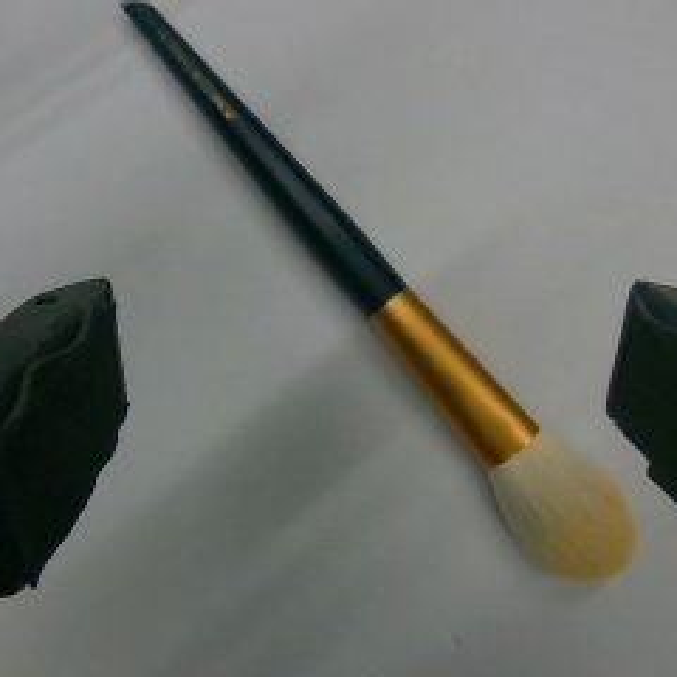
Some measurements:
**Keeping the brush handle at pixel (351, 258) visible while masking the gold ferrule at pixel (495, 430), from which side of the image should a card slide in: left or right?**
Right

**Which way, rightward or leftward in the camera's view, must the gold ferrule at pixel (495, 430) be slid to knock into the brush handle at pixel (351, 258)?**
Leftward

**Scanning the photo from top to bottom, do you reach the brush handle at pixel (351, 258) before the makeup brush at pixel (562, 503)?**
Yes

